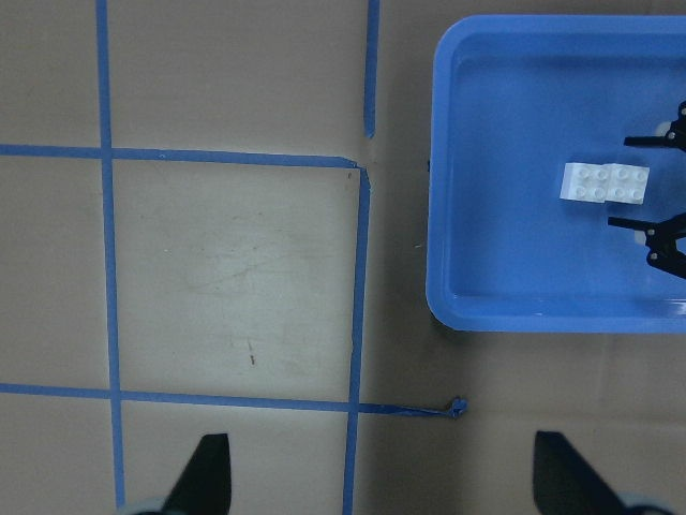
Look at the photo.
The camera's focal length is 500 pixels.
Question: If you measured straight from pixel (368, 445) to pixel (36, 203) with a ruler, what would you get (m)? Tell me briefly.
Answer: ~0.400 m

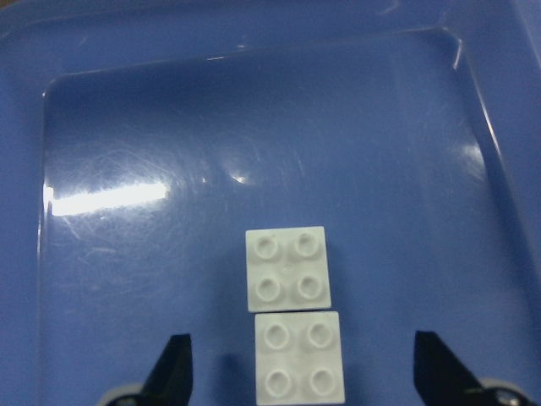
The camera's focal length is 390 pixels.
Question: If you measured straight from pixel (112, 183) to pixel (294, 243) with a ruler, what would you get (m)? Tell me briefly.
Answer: ~0.093 m

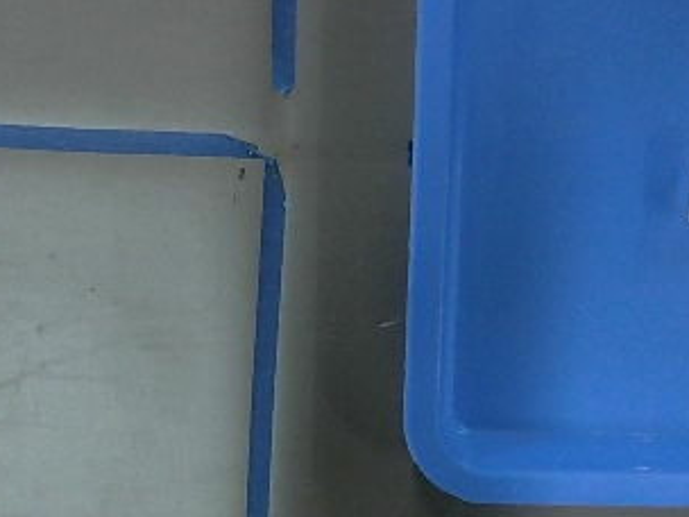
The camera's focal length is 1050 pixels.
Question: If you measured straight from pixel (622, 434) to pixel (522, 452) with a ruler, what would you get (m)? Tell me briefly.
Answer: ~0.049 m

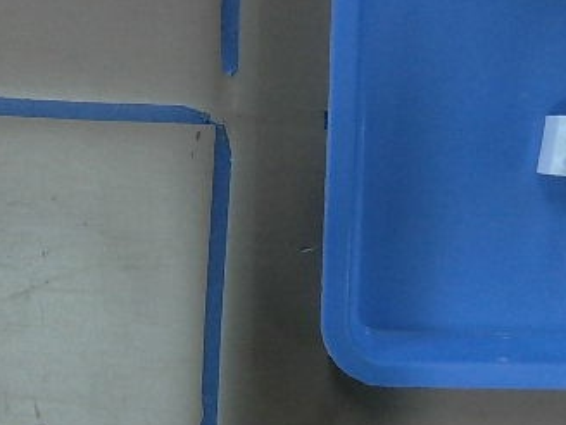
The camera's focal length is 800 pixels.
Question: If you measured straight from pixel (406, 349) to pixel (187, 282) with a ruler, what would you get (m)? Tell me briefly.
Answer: ~0.132 m

